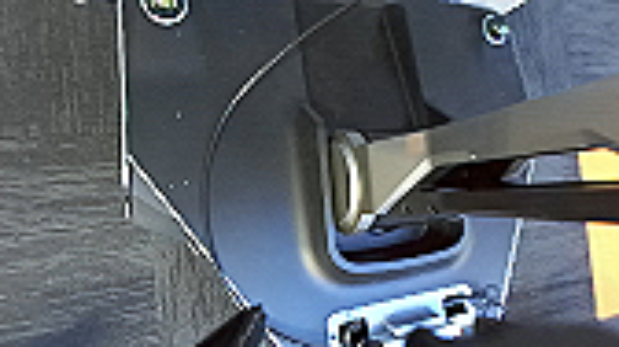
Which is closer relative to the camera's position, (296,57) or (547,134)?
(547,134)

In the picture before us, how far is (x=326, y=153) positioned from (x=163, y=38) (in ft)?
0.790

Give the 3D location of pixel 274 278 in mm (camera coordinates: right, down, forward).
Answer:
(-36, 113, 390)

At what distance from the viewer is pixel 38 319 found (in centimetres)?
58.2

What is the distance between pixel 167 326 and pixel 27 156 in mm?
405

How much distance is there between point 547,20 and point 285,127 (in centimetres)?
105.9

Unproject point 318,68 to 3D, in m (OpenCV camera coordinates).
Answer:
(0.020, -0.172, 0.497)

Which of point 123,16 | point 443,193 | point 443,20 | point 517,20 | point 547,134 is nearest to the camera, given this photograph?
point 547,134

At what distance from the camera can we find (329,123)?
47.4 cm

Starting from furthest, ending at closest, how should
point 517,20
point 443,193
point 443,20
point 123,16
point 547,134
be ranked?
point 517,20 → point 443,20 → point 123,16 → point 443,193 → point 547,134

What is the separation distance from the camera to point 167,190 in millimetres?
372

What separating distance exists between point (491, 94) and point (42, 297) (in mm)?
862

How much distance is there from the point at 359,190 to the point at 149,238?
477 millimetres

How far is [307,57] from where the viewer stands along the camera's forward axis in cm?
49.8

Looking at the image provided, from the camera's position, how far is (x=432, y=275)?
0.457 metres

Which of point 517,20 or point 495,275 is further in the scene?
point 517,20

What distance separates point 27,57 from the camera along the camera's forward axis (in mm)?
594

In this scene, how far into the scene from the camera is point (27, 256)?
58.2 cm

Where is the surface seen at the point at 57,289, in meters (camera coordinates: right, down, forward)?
(-0.449, 0.194, 0.593)

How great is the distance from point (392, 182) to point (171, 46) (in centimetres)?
31.0

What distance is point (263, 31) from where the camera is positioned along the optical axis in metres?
0.445

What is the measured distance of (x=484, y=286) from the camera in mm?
481

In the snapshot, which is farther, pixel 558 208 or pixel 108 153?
pixel 108 153
